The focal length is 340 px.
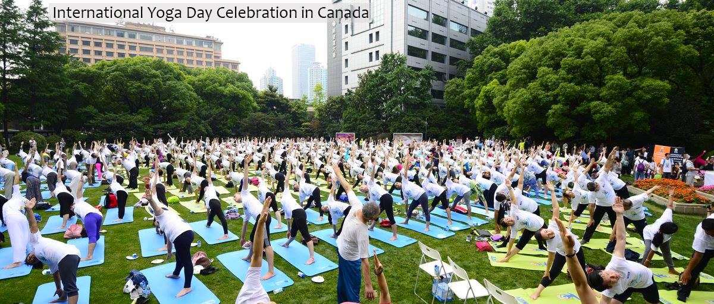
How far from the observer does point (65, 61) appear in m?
32.0

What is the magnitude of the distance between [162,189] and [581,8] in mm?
44214

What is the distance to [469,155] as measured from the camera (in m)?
18.4

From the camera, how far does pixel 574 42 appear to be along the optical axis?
23875mm

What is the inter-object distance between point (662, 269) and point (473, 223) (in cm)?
441

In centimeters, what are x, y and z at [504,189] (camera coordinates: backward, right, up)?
(-909, 393, -100)

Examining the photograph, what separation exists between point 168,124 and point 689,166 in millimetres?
39780

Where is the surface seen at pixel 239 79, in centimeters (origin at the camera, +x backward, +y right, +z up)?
(-5306, -1825, 1123)

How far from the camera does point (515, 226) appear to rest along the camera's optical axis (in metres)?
7.00

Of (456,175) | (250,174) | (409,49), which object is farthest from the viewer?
(409,49)

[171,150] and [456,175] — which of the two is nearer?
[456,175]

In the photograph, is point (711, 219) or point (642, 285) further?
point (711, 219)

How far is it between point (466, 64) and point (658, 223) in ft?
132

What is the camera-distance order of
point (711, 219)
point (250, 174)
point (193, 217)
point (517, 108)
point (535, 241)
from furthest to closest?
point (517, 108) → point (250, 174) → point (193, 217) → point (535, 241) → point (711, 219)

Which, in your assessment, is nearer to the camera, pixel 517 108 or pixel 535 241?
pixel 535 241

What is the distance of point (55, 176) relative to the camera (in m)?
12.0

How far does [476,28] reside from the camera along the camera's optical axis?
54625 mm

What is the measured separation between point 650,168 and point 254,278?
923 inches

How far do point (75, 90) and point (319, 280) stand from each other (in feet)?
125

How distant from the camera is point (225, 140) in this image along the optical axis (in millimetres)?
38750

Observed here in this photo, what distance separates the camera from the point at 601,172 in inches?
332

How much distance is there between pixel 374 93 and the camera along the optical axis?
128ft

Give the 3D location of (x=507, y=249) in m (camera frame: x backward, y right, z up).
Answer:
(-8.23, 3.62, -2.34)
